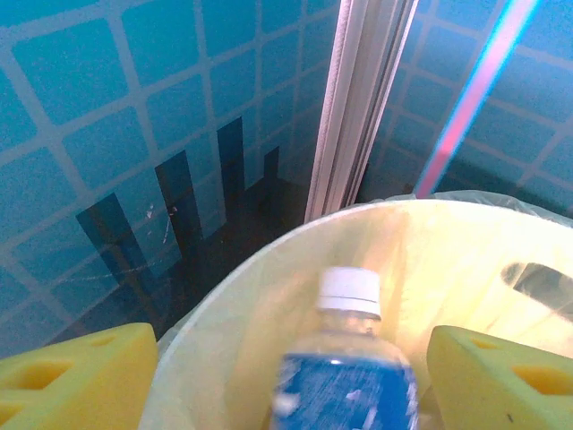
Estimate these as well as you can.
depth from camera for the pale metal post near (358, 99)
Report lengths in inches.
Answer: 10.9 in.
Which would the camera see as farther away: the blue tiled wall near (89, 89) or the bin near (296, 241)?
Answer: The bin.
How much further from the camera does the spot at pixel (222, 129) appear to be than the spot at pixel (131, 379) in inches?
Answer: 4.7 in.
Distance of the blue tiled wall near (89, 89) relative to the bin near (296, 241) in inches?
Answer: 4.0 in.
which of the pale yellow-green bag near (448, 260) and the spot at pixel (463, 331) does the camera see from farther away
Answer: The pale yellow-green bag near (448, 260).
Straight-line distance, the spot at pixel (118, 93) to the pale yellow-green bag near (448, 260) in inches?
Answer: 7.4 in.
From where this photo was taken, how far away is the spot at pixel (118, 93) in inches?
Answer: 5.5 in.
